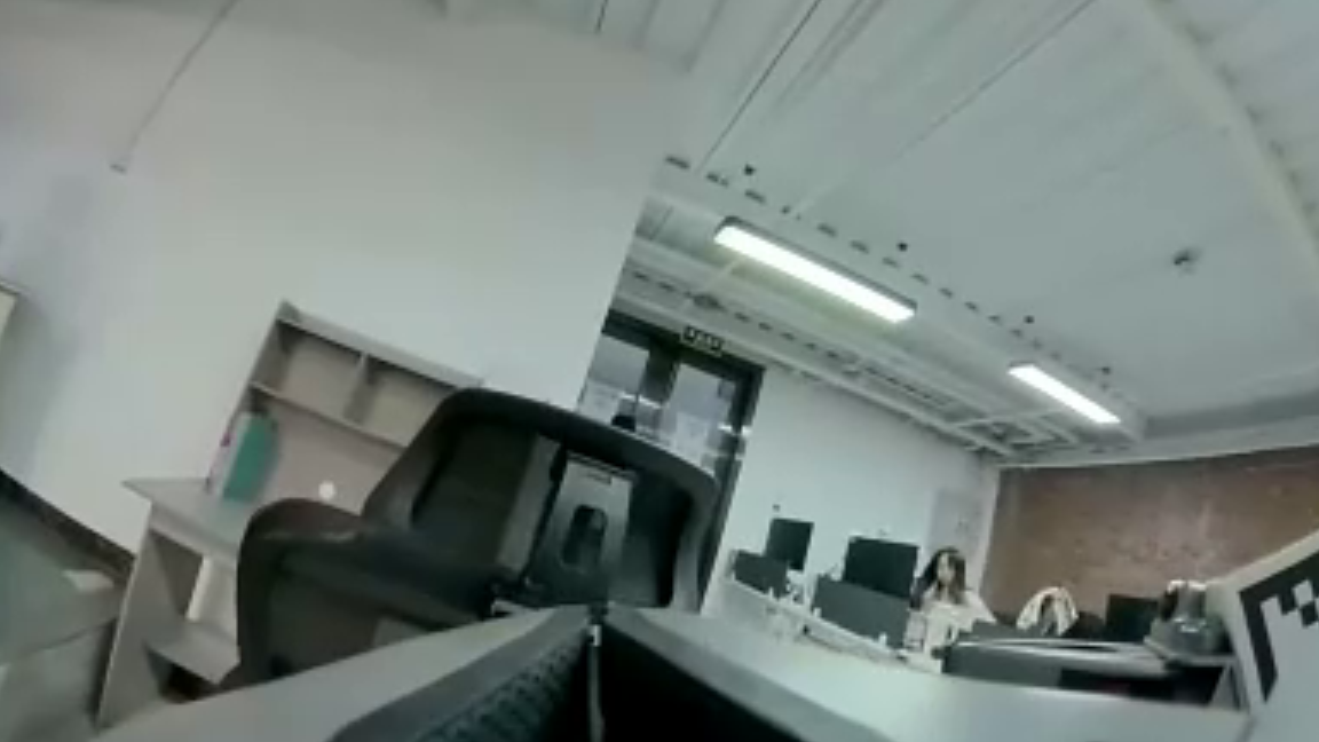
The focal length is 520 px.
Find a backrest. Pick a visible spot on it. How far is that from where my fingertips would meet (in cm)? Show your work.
Where the fingertips would meet: pixel (628, 599), depth: about 11.0 cm
Backrest: pixel (582, 510), depth: about 39.4 cm
Ahead = object depth - fingertip depth = 39.4 - 11.0 = 28.4 cm
Right of the fingertips: about -1.6 cm
Down from the fingertips: about 6.3 cm
Distance = sqrt(ahead^2 + right^2 + down^2) = sqrt(28.4^2 + (-1.6)^2 + 6.3^2) = 29.1 cm
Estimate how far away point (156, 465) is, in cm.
140.9
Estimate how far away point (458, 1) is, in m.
1.825
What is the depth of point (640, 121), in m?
1.981
